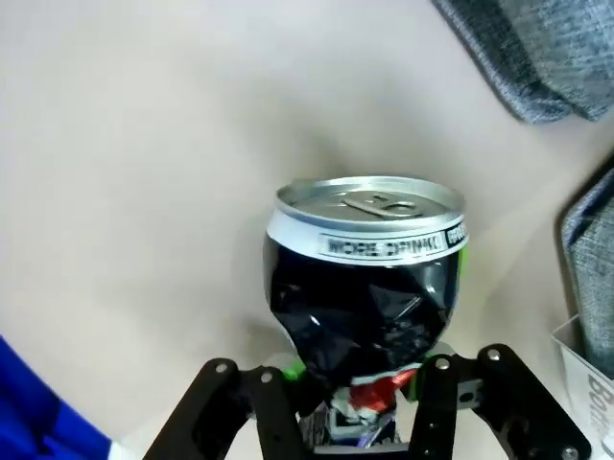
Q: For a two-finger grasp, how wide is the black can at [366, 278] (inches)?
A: It measures about 2.2 inches.
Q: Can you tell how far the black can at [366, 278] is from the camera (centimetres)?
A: 8.5 centimetres from the camera.
